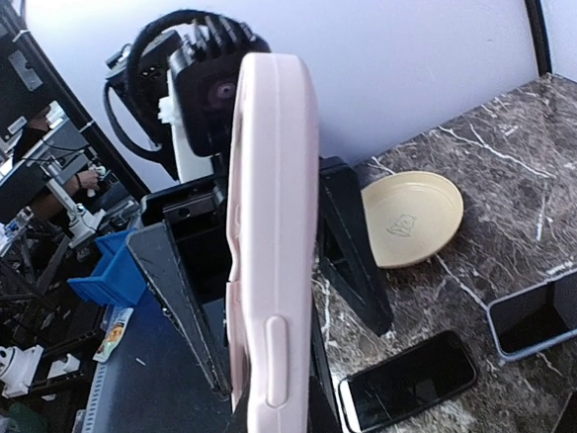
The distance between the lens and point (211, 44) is 102 millimeters.
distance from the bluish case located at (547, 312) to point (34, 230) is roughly 4055 millimeters
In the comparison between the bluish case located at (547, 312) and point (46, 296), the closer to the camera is the bluish case located at (547, 312).
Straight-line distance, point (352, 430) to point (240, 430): 320 millimeters.
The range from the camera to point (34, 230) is 2962 millimeters.
